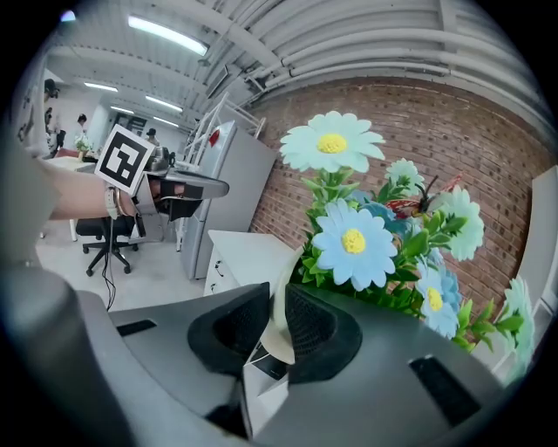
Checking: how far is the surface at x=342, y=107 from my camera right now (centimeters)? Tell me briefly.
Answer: From the lens, the surface at x=342, y=107 is about 86.5 centimeters away.
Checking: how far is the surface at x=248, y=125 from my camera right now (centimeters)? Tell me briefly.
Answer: From the lens, the surface at x=248, y=125 is about 152.9 centimeters away.
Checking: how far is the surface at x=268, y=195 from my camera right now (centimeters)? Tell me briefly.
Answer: From the lens, the surface at x=268, y=195 is about 135.2 centimeters away.
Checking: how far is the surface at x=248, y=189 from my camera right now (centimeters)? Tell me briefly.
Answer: From the lens, the surface at x=248, y=189 is about 118.0 centimeters away.
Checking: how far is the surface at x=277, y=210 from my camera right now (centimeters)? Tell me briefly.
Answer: From the lens, the surface at x=277, y=210 is about 124.3 centimeters away.
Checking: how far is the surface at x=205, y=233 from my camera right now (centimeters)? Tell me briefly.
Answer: From the lens, the surface at x=205, y=233 is about 105.2 centimeters away.
